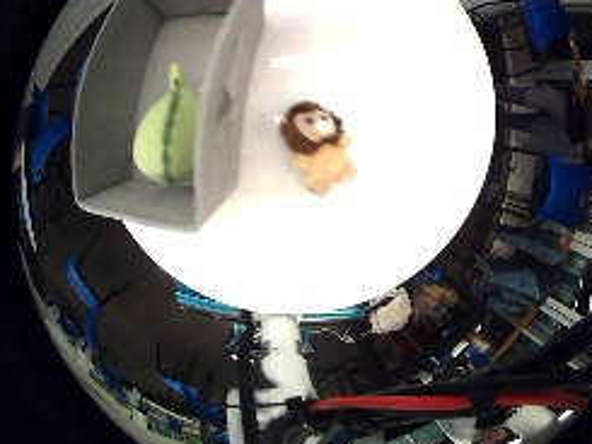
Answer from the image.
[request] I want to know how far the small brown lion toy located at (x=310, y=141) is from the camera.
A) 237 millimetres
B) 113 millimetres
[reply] A)
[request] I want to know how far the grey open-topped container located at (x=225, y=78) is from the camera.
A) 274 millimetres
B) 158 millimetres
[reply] B)
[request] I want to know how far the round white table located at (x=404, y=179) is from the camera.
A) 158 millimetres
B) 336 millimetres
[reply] B)
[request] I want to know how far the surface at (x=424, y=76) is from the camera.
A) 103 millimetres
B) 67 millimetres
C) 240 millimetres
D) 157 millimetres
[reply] C)
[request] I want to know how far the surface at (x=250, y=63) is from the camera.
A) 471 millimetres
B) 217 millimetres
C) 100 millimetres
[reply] B)
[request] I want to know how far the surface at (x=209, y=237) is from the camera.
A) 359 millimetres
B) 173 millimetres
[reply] A)
